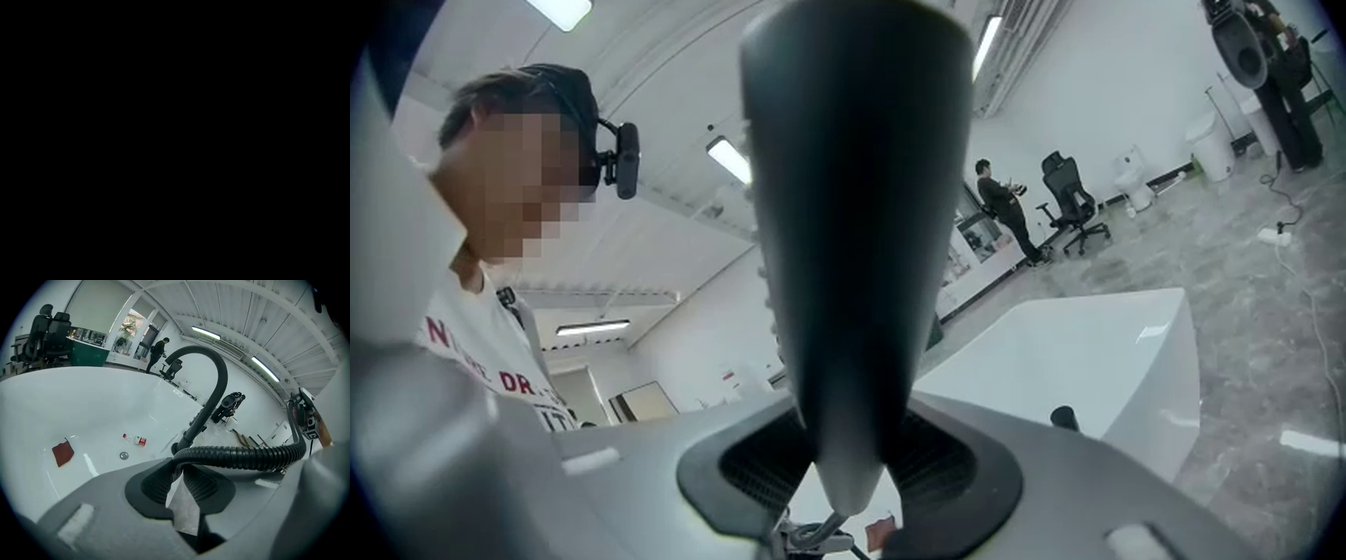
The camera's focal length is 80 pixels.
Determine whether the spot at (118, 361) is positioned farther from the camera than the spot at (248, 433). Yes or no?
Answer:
no
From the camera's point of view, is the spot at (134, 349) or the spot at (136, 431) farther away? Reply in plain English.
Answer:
Of the spot at (136, 431) and the spot at (134, 349), the one farther from the camera is the spot at (134, 349).
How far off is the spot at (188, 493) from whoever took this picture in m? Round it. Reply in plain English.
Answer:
The distance between the camera and the spot at (188, 493) comes out to 0.6 meters.
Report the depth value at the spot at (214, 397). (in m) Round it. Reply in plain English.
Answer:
In this image, the depth of the spot at (214, 397) is roughly 0.2 meters.
